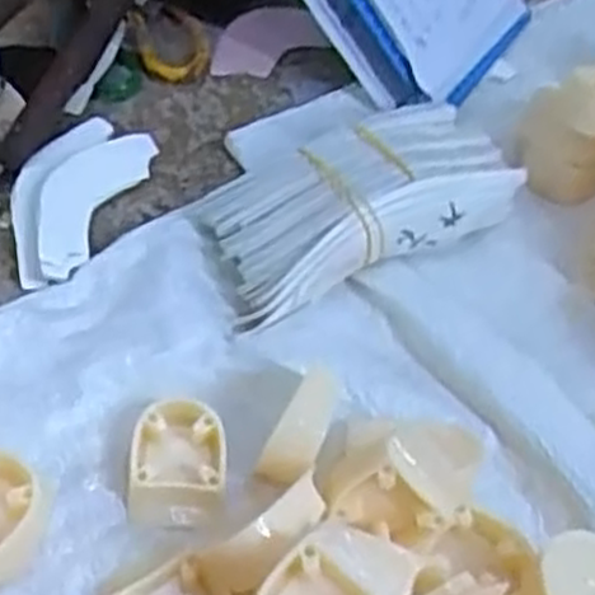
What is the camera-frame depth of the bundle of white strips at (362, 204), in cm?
56.2
